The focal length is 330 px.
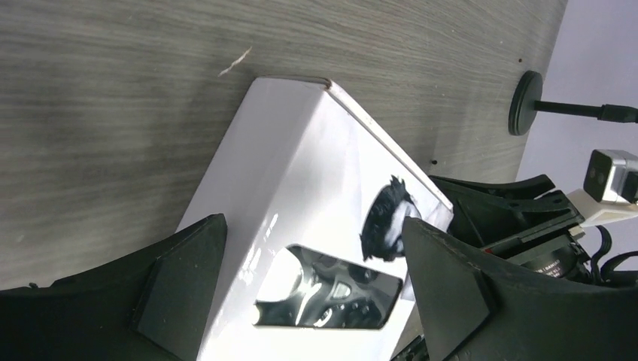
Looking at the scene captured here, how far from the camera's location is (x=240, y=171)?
164mm

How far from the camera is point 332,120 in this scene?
0.517 feet

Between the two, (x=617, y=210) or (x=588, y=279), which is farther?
(x=588, y=279)

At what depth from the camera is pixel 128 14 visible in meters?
0.139

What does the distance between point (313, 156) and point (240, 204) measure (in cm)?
4.1

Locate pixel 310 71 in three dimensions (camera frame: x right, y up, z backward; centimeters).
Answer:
(-0.6, 7.4, -21.8)

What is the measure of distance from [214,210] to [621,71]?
2.499 feet

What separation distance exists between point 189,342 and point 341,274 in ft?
0.347

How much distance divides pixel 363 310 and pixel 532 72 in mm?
519

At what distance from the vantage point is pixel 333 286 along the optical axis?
0.194 meters

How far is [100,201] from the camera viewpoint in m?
0.151

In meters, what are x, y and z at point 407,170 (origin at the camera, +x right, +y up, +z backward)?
(0.060, 0.008, -0.219)

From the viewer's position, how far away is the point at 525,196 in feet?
1.026

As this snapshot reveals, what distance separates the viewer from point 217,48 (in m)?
0.170

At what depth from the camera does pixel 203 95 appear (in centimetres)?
17.2

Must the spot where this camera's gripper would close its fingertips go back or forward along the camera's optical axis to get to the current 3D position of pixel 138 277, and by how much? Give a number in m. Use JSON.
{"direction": "back", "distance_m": 0.072}

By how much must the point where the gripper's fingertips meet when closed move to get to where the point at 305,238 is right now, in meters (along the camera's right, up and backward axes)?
(-0.004, -0.010, -0.014)

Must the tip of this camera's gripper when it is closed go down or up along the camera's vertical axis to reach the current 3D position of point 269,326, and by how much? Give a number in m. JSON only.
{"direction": "down", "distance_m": 0.056}

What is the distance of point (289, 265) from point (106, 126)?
105 mm

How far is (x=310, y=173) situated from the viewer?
0.509 feet

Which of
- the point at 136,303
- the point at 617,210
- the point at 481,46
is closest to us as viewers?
the point at 136,303

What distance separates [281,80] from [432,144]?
0.252m

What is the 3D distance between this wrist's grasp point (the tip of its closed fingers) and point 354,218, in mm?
47

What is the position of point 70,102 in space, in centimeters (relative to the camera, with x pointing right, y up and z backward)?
(-10.3, 3.3, -13.3)

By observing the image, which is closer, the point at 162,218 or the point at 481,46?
the point at 162,218

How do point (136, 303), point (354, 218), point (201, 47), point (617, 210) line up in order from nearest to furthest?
point (136, 303)
point (201, 47)
point (354, 218)
point (617, 210)

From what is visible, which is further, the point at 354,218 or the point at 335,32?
the point at 335,32
